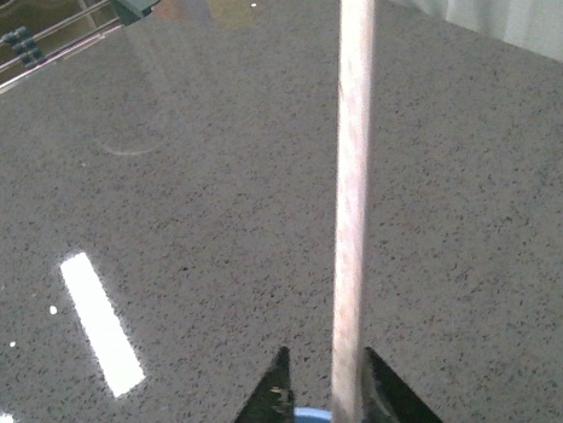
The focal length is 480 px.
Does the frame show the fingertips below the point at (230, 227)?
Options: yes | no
yes
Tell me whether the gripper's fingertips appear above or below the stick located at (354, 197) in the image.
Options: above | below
below
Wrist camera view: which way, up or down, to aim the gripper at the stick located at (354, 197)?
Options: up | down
up
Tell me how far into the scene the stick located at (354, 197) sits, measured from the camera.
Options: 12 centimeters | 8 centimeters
8 centimeters
